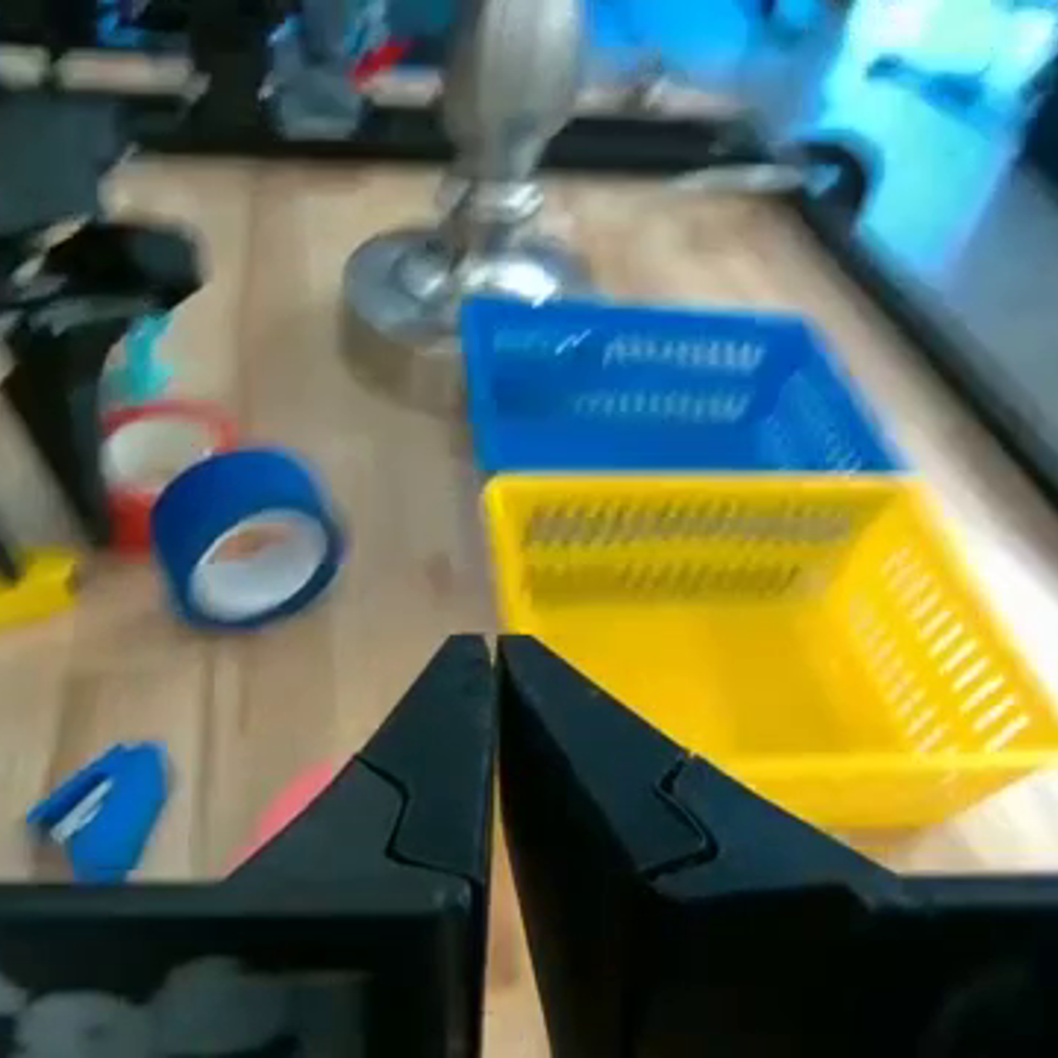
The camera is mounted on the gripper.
Toward the yellow tray at 762,601, the red roll at 163,436 must move in the image in this vertical direction: down.
direction to move the blue tape roll at 245,533 to reach the yellow tray at 762,601, left or right: right
Going from the red roll at 163,436 to the blue tape roll at 245,533 in camera left/right, up/down and forward/back terms: 43 millimetres to the right, 37 millimetres down and 61 millimetres back.
